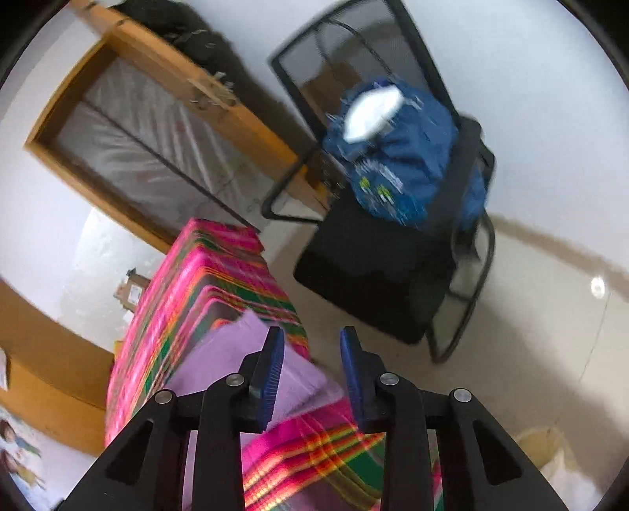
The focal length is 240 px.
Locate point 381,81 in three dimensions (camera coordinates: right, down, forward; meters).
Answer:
(0.133, -0.369, 0.357)

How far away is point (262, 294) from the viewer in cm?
37.1

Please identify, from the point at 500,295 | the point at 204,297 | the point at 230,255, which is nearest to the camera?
the point at 204,297

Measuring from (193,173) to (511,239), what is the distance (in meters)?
1.877

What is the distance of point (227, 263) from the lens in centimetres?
40.3

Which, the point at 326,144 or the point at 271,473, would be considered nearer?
the point at 271,473

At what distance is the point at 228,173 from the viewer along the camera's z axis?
1.620m

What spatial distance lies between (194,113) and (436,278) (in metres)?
1.789

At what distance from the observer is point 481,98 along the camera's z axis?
335mm

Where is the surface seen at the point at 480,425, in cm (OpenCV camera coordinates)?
(5.1, 4.8, 5.0)

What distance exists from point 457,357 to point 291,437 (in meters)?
0.731

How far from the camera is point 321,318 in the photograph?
116.6 centimetres

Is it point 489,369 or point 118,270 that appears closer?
point 489,369

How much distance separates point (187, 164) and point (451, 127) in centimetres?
168.8

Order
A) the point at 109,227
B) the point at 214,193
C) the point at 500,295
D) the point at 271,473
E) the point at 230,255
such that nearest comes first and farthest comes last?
the point at 271,473
the point at 230,255
the point at 500,295
the point at 109,227
the point at 214,193

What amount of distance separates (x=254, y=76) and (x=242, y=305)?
1111 millimetres

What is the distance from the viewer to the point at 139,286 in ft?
3.970

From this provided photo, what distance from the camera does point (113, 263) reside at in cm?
116.0

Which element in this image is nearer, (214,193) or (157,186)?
(157,186)

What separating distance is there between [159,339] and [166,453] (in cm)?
36.5

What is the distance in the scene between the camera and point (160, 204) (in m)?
1.439

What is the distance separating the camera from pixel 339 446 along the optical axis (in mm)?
130

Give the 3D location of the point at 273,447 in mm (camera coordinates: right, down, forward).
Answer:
(-23, 103, 113)
